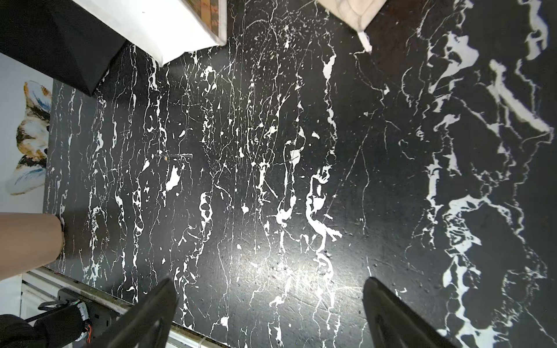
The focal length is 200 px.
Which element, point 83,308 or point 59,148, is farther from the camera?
point 59,148

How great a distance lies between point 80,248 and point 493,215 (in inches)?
27.17

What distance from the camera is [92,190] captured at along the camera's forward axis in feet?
1.407

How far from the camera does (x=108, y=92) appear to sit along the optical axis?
423 mm

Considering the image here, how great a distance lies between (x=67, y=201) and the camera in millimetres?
466

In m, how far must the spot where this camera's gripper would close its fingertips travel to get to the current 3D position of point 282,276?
0.174

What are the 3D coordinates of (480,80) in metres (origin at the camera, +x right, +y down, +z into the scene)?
(0.203, -0.086, 0.187)

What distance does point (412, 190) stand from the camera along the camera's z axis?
0.204m

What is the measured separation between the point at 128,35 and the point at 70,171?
37.1cm

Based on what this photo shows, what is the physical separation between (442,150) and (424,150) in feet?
0.049

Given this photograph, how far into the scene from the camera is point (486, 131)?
0.604ft

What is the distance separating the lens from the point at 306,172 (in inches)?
9.74

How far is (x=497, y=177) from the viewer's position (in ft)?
0.589

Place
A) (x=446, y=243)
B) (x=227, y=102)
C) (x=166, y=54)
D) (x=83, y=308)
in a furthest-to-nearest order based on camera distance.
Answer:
(x=83, y=308), (x=166, y=54), (x=227, y=102), (x=446, y=243)

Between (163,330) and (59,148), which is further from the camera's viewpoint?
(59,148)

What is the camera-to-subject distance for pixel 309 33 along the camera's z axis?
0.255m

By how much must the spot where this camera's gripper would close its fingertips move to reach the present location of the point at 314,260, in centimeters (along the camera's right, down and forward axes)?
(5.3, 4.6, 14.4)

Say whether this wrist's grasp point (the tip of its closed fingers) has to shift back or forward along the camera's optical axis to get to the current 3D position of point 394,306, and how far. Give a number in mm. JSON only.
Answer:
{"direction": "back", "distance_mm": 20}

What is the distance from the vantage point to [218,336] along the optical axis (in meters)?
0.287

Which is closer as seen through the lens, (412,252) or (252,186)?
(412,252)

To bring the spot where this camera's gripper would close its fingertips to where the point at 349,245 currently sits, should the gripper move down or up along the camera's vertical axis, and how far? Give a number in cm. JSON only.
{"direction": "down", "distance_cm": 2.4}

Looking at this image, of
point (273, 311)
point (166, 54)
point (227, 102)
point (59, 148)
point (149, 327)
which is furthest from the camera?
point (59, 148)

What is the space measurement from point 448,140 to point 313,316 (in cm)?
23.4

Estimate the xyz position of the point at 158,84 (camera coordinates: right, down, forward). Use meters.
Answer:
(-0.208, -0.160, 0.362)

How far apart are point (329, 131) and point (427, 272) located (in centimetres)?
17.1

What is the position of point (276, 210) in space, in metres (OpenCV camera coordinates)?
(0.008, 0.043, 0.261)

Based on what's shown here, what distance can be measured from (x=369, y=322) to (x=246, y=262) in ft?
0.673
